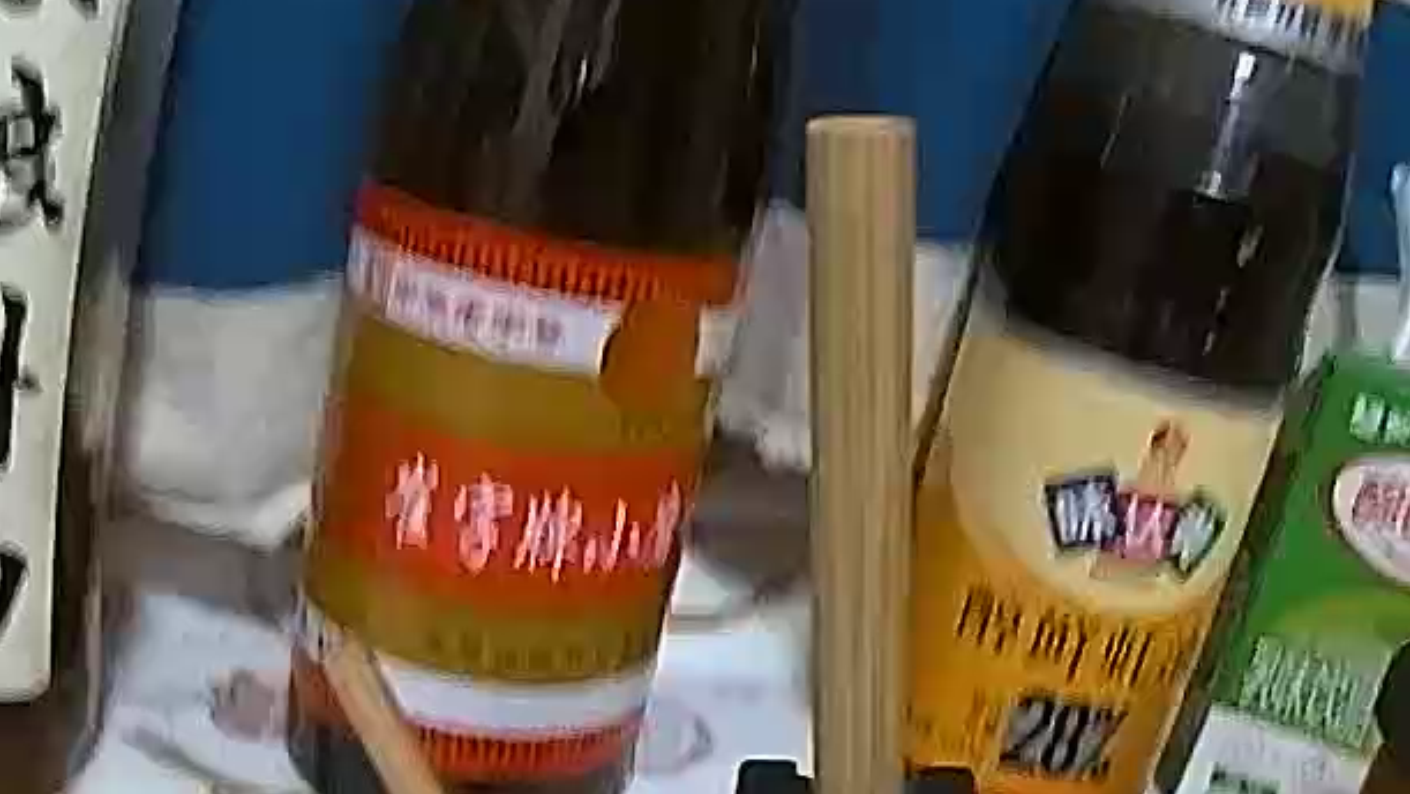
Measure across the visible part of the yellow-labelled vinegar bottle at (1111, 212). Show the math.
True size ≈ 6.1 cm
Opposite edges: (992, 180), (1331, 271)
Size in the image = sqrt((1331 - 992)^2 + (271 - 180)^2) = 351 px
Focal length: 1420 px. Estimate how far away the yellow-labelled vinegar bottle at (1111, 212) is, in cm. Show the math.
Depth = focal length * true size / size in the image = 1420 * 6.1 / 351 = 24.7 cm
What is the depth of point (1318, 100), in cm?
22.1
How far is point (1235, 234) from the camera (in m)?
0.224
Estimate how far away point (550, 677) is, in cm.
21.2
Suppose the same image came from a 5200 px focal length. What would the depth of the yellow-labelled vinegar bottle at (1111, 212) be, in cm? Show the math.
Depth = focal length * true size / size in the image = 5200 * 6.1 / 351 = 90.4 cm
